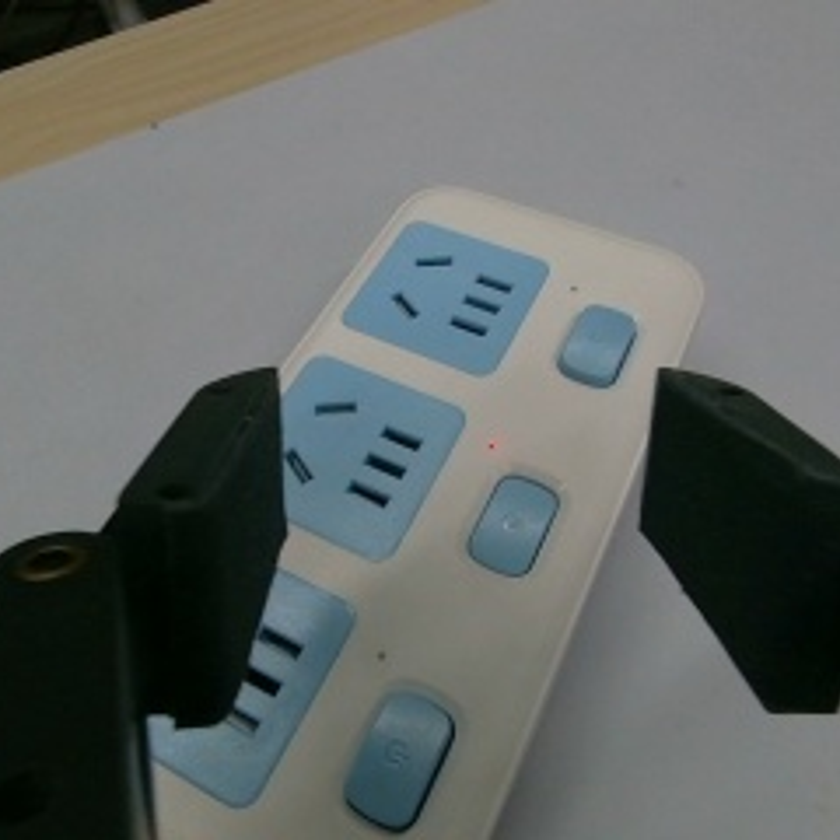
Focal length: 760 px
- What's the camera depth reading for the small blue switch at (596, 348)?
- about 146 millimetres
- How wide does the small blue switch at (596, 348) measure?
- about 11 millimetres
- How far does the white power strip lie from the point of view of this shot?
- about 152 millimetres
